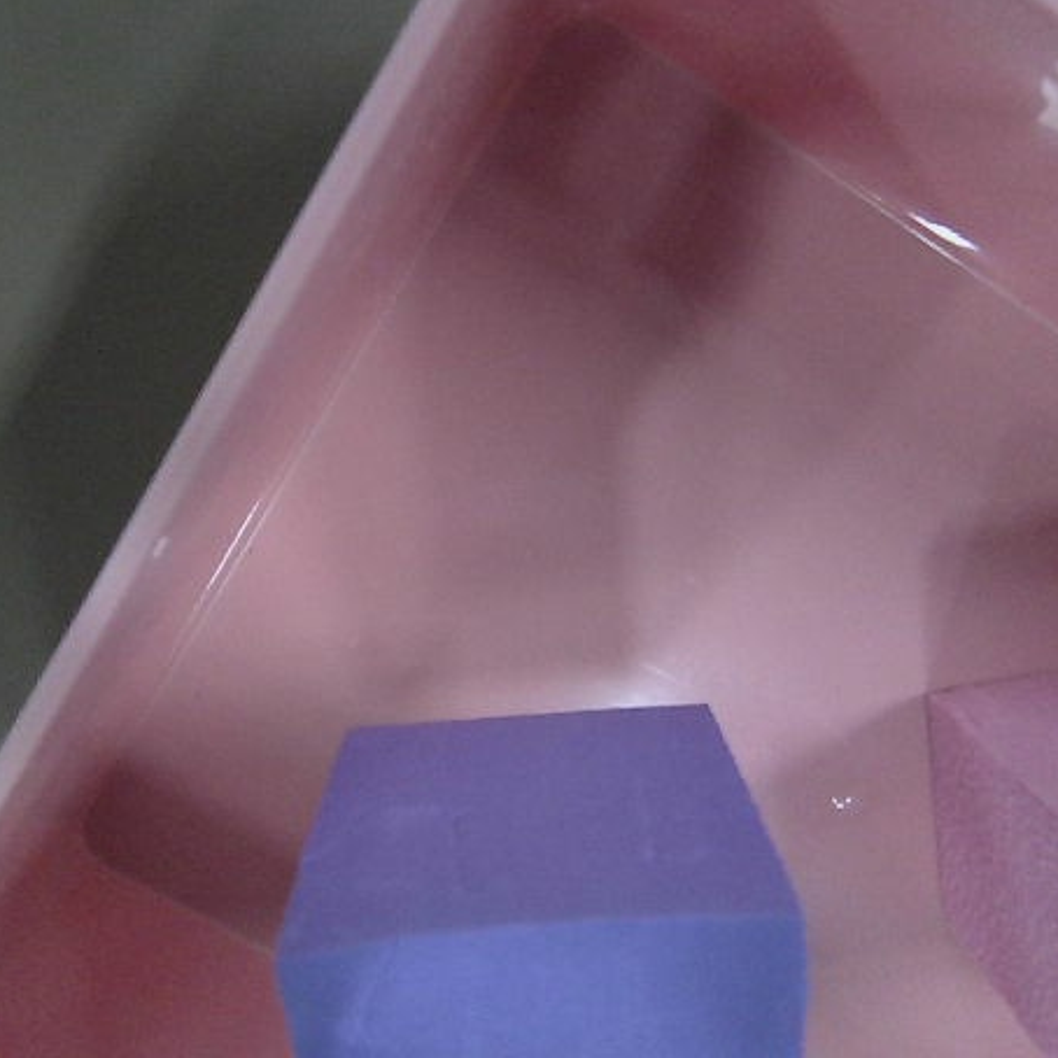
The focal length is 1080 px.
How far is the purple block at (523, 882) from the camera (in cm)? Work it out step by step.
Physical size ≈ 5.6 cm
Edges: (297, 882), (788, 882)
Size in the image = 788 - 297 = 491 px
Depth = focal length · physical size / size in the image = 1080 · 5.6 / 491 = 12.3 cm
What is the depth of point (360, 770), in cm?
15.3
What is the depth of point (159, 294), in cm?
23.2
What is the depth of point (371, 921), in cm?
11.9
